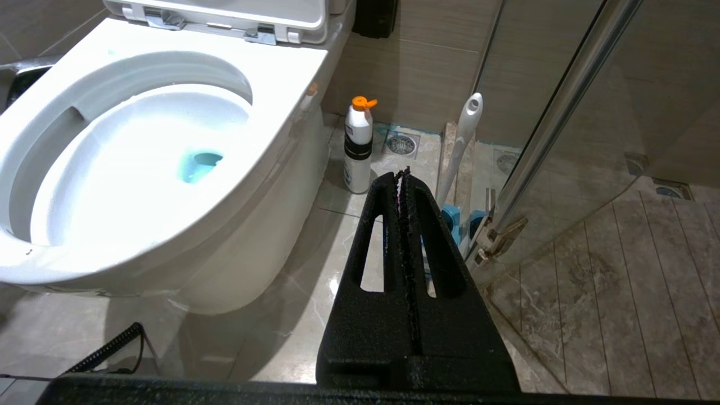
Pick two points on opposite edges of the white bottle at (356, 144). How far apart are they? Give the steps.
Actual size ≈ 6.3 cm
Opposite edges: (344, 143), (372, 146)
Size in pixels = √((372 − 344)² + (146 − 143)²) = 28 px
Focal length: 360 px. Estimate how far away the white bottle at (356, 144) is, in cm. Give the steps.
Depth = focal length × actual size / size in pixels = 360 × 6.3 / 28 = 81.0 cm
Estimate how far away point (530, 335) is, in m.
0.722
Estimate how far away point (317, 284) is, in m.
0.791
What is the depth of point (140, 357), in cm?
68.8
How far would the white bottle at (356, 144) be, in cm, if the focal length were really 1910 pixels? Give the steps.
Depth = focal length × actual size / size in pixels = 1910 × 6.3 / 28 = 429.8 cm
